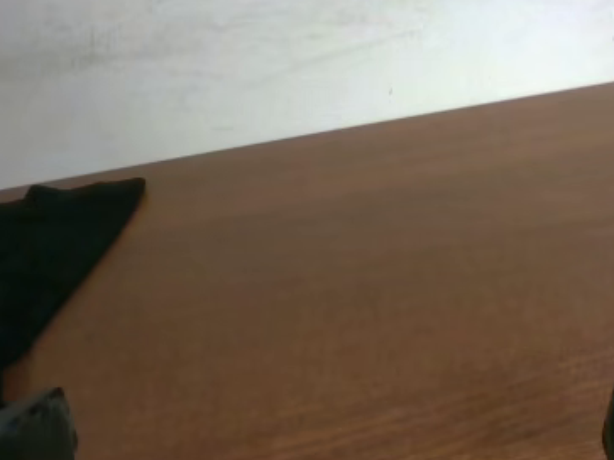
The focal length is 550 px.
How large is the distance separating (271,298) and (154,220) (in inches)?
6.85

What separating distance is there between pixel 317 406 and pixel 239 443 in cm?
4.5

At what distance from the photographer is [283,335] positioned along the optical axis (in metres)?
0.353

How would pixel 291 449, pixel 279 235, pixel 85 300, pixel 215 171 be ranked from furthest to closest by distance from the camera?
pixel 215 171 > pixel 279 235 > pixel 85 300 > pixel 291 449

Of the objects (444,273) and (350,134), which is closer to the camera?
(444,273)

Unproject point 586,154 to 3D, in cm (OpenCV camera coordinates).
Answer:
(25.9, -7.0, 49.0)

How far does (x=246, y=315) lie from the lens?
37.7 cm

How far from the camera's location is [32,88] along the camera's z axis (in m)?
0.565

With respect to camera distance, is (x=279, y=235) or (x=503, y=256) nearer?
(x=503, y=256)

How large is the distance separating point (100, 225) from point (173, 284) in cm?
12.8

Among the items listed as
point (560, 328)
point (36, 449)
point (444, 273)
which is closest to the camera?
point (36, 449)

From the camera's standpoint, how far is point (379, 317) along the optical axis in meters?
0.354

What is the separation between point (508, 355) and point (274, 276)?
0.574 feet

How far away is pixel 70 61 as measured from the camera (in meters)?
0.555

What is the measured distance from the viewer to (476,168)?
0.500 meters

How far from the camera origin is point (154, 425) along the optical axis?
310mm

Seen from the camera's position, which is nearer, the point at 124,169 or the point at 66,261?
the point at 66,261

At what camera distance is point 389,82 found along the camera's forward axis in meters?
0.600

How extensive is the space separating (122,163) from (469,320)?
1.424ft

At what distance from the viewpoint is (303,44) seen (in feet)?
1.867

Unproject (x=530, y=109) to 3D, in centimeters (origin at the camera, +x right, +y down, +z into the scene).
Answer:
(24.9, -13.5, 59.3)

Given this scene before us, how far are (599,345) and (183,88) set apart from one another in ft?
1.506

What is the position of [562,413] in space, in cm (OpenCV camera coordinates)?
(13.0, 9.3, 27.1)
